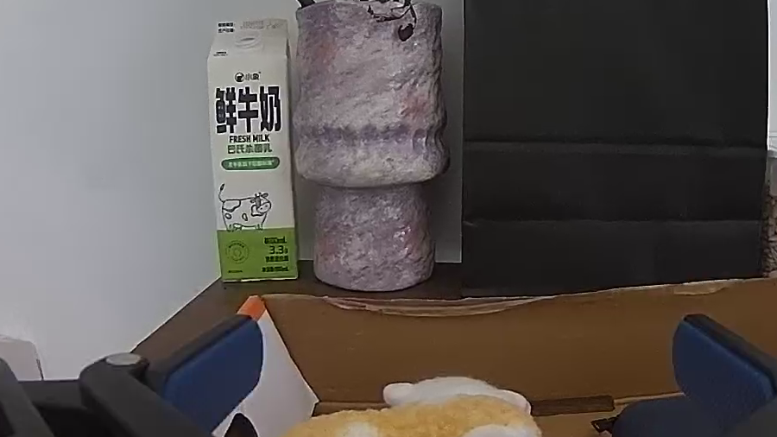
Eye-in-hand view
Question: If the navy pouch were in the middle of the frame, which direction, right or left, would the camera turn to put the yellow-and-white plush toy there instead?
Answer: left

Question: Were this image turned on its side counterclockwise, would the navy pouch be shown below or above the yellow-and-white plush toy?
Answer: above

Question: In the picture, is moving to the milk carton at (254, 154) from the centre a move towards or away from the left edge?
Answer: towards

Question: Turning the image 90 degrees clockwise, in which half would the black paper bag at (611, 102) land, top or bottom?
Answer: bottom

